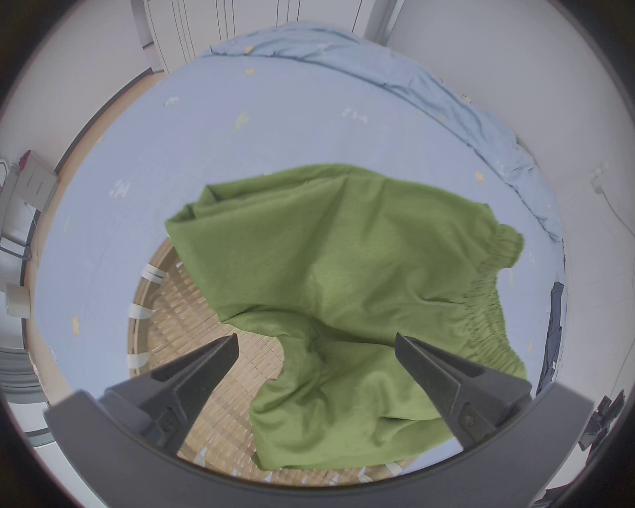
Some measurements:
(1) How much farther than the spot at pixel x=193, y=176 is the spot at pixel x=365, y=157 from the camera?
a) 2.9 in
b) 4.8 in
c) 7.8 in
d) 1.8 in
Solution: d
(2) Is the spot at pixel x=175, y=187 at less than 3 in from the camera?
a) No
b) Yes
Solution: a
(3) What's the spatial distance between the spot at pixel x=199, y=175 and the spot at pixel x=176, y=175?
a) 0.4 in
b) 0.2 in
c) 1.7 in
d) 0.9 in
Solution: c
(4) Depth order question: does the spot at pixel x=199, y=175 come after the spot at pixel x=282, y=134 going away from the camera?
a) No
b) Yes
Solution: a
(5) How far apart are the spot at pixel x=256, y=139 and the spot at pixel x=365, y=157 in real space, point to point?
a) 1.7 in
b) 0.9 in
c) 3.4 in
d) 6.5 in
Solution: d
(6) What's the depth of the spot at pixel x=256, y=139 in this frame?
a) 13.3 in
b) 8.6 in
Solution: b
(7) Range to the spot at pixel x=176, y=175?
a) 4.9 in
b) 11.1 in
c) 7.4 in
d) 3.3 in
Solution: c
